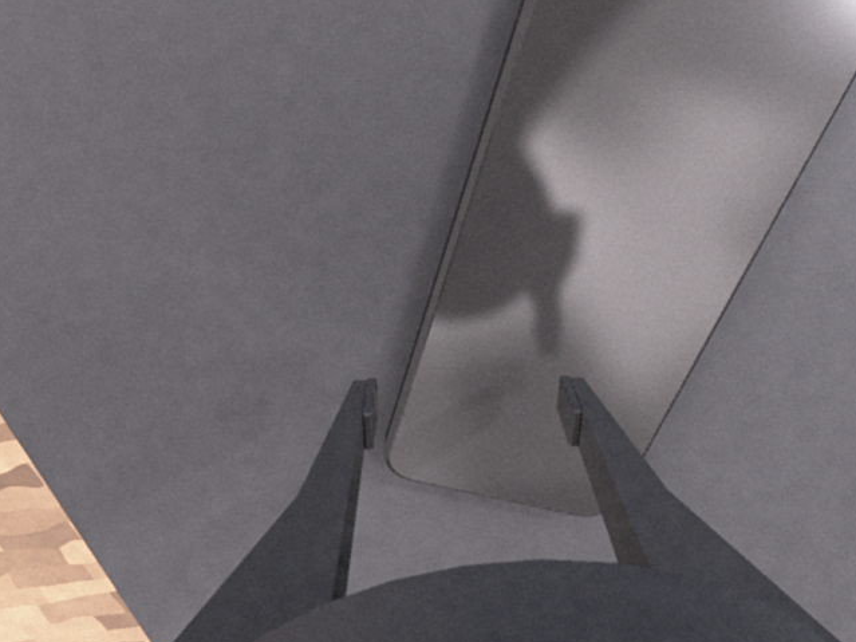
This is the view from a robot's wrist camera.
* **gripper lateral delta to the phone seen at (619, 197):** right 3.4 cm
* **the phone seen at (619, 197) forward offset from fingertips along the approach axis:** 1.1 cm
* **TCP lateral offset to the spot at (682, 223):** right 5.0 cm
